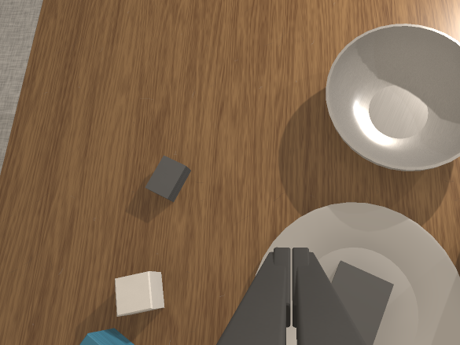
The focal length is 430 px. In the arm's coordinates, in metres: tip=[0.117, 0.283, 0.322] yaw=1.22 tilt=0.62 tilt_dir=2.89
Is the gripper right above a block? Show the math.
Block: at (362, 298)
Going straight down, the gripper lands at: (310, 275)
Error right in the image ≈ 0.050 m
Error up in the image ≈ -0.021 m
Image right, in the arm's axes = (cos(yaw), sin(yaw)) = (cos(1.22), sin(1.22)) = (0.344, 0.939)
Image up, in the arm's axes = (-sin(yaw), cos(yaw)) = (-0.939, 0.344)
Move = error right · image right + error up · image up = 0.050 · (0.344, 0.939) + (-0.021) · (-0.939, 0.344) = (0.037, 0.040) m
Target = tip + move = (0.117, 0.283) + (0.037, 0.040) = (0.154, 0.323) m
Distance to move = √(0.037² + 0.040²) = 0.054 m
Lined up (within 0.02 m)? 0.054 ≥ 0.02, so no
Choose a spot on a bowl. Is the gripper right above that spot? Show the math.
Bowl: at (407, 97)
Going straight down, the gripper lands at: (310, 275)
Error right in the image ≈ 0.119 m
Error up in the image ≈ 0.202 m
Image right, in the arm's axes = (cos(yaw), sin(yaw)) = (cos(1.22), sin(1.22)) = (0.344, 0.939)
Image up, in the arm's axes = (-sin(yaw), cos(yaw)) = (-0.939, 0.344)
Move = error right · image right + error up · image up = 0.119 · (0.344, 0.939) + 0.202 · (-0.939, 0.344) = (-0.149, 0.181) m
Target = tip + move = (0.117, 0.283) + (-0.149, 0.181) = (-0.032, 0.464) m
Distance to move = √((-0.149)² + 0.181²) = 0.234 m
Lined up (within 0.02 m)? 0.234 ≥ 0.02, so no
